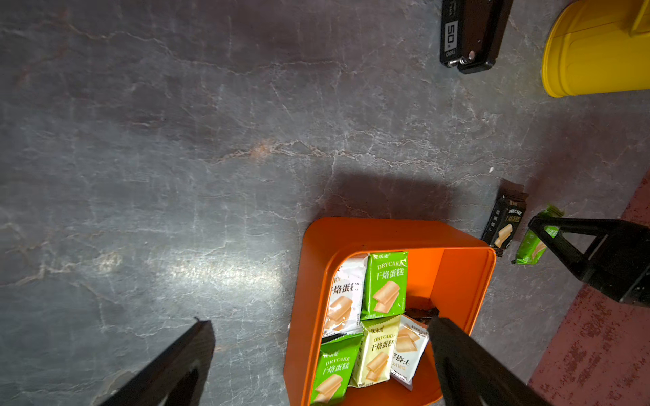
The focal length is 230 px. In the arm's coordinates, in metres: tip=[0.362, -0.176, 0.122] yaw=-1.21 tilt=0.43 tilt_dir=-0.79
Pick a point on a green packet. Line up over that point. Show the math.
Green packet: pixel (384, 286)
Going straight down, the gripper lands at: (271, 228)
Error right in the picture ≈ 0.097 m
Error up in the picture ≈ -0.060 m
Picture right, in the arm's axes = (cos(yaw), sin(yaw)) = (cos(-1.21), sin(-1.21)) = (0.353, -0.936)
Picture up, in the arm's axes = (-sin(yaw), cos(yaw)) = (0.936, 0.353)
Move = error right × picture right + error up × picture up = 0.097 × (0.353, -0.936) + (-0.060) × (0.936, 0.353) = (-0.022, -0.112) m
Target = tip + move = (0.362, -0.176) + (-0.022, -0.112) = (0.340, -0.288) m
Length of the move = √((-0.022)² + (-0.112)²) = 0.114 m
Lined up before the move (within 0.02 m)? 0.114 ≥ 0.02, so no
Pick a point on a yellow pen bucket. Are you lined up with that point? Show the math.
Yellow pen bucket: pixel (590, 72)
Going straight down, the gripper lands at: (271, 228)
Error right in the picture ≈ 0.317 m
Error up in the picture ≈ 0.124 m
Picture right, in the arm's axes = (cos(yaw), sin(yaw)) = (cos(-1.21), sin(-1.21)) = (0.353, -0.936)
Picture up, in the arm's axes = (-sin(yaw), cos(yaw)) = (0.936, 0.353)
Move = error right × picture right + error up × picture up = 0.317 × (0.353, -0.936) + 0.124 × (0.936, 0.353) = (0.228, -0.253) m
Target = tip + move = (0.362, -0.176) + (0.228, -0.253) = (0.590, -0.429) m
Length of the move = √(0.228² + (-0.253)²) = 0.341 m
Lined up (within 0.02 m)? 0.341 ≥ 0.02, so no
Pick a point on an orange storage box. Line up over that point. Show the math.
Orange storage box: pixel (452, 260)
Going straight down, the gripper lands at: (271, 228)
Error right in the picture ≈ 0.206 m
Error up in the picture ≈ -0.066 m
Picture right, in the arm's axes = (cos(yaw), sin(yaw)) = (cos(-1.21), sin(-1.21)) = (0.353, -0.936)
Picture up, in the arm's axes = (-sin(yaw), cos(yaw)) = (0.936, 0.353)
Move = error right × picture right + error up × picture up = 0.206 × (0.353, -0.936) + (-0.066) × (0.936, 0.353) = (0.011, -0.216) m
Target = tip + move = (0.362, -0.176) + (0.011, -0.216) = (0.373, -0.392) m
Length of the move = √(0.011² + (-0.216)²) = 0.216 m
Lined up before the move (within 0.02 m)? 0.216 ≥ 0.02, so no
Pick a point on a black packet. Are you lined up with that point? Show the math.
Black packet: pixel (508, 210)
Going straight down, the gripper lands at: (271, 228)
Error right in the picture ≈ 0.293 m
Error up in the picture ≈ -0.019 m, ignoring height (the point only appears above the landing spot because of the viewpoint)
Picture right, in the arm's axes = (cos(yaw), sin(yaw)) = (cos(-1.21), sin(-1.21)) = (0.353, -0.936)
Picture up, in the arm's axes = (-sin(yaw), cos(yaw)) = (0.936, 0.353)
Move = error right × picture right + error up × picture up = 0.293 × (0.353, -0.936) + (-0.019) × (0.936, 0.353) = (0.086, -0.281) m
Target = tip + move = (0.362, -0.176) + (0.086, -0.281) = (0.448, -0.457) m
Length of the move = √(0.086² + (-0.281)²) = 0.294 m
Lined up (within 0.02 m)? 0.294 ≥ 0.02, so no
